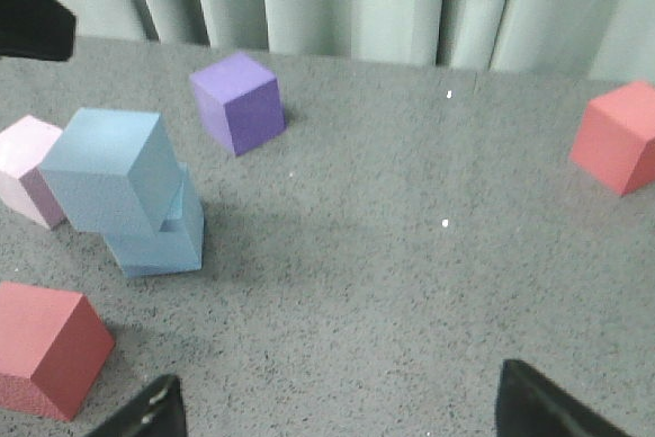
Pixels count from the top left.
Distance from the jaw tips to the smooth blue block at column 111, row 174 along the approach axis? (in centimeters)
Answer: 24
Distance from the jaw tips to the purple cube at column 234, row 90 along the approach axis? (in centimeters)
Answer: 42
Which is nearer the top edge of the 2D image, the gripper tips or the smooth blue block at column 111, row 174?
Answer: the smooth blue block at column 111, row 174
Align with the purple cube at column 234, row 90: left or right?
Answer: left
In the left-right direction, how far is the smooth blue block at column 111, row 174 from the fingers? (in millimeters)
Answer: 141 to the left
